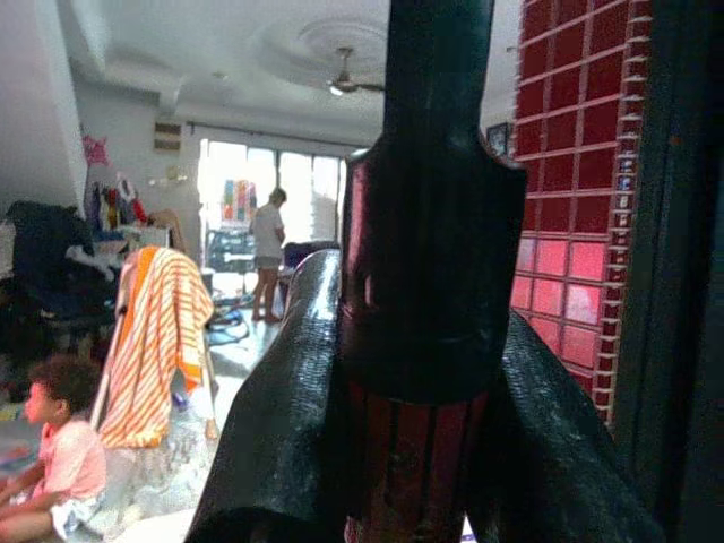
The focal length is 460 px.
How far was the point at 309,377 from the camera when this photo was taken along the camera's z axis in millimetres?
58

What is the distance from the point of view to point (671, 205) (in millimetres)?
510

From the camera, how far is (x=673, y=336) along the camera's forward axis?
20.36 inches

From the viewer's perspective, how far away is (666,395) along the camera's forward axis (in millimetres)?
520

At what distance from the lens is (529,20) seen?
61.3cm

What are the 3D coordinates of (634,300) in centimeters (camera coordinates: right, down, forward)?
(29.5, 3.3, 50.3)

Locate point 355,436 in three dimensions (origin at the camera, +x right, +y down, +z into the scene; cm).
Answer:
(-0.1, 2.2, 6.2)

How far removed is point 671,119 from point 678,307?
208 mm

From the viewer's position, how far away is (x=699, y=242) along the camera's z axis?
52.3cm

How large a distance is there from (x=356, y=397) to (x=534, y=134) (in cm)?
62.8

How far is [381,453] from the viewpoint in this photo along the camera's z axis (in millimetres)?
61

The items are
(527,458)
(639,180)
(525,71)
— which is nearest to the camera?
(527,458)

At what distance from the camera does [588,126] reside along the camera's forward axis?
54.4 centimetres

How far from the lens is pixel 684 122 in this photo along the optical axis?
1.659ft

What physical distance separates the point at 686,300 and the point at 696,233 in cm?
7.7

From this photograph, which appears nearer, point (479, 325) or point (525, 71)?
point (479, 325)

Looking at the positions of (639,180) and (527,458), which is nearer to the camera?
(527,458)

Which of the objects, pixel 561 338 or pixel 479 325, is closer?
pixel 479 325

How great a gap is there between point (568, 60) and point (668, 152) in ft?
0.539

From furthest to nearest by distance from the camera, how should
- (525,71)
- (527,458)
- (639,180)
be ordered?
(525,71), (639,180), (527,458)

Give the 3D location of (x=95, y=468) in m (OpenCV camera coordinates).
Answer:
(-0.823, 0.609, 1.407)

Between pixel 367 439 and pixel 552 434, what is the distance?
0.076 ft
